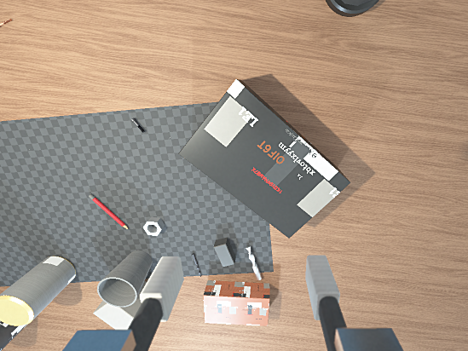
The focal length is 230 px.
Question: What's the length of the vector from the bolt near column 137, row 124 to the pen near column 107, row 210? Roughly is fine.
Answer: 8 inches

Question: the nut near column 153, row 229 further than 40 inches from cam
Answer: No

Question: Estimate the distance from the camera to the pen near column 107, row 210. Roughly is fine.
Answer: 20 inches

